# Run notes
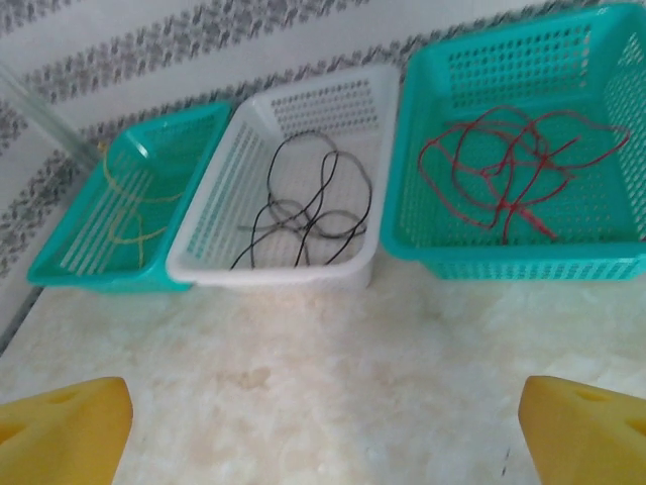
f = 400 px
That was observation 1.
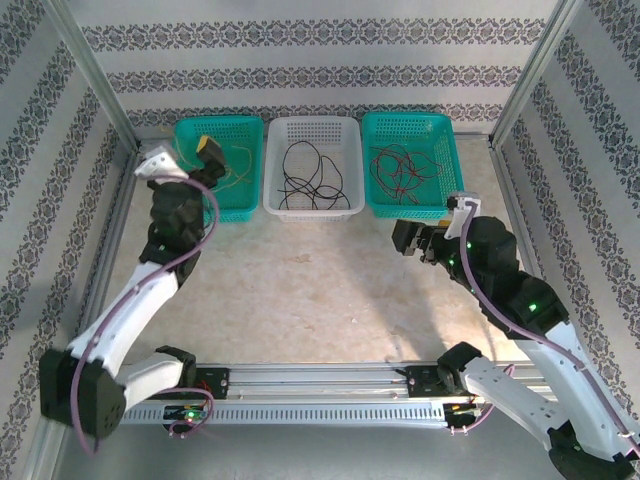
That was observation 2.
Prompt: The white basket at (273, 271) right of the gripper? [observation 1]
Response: No.

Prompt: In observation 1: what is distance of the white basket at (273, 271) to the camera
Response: 40.7 centimetres.

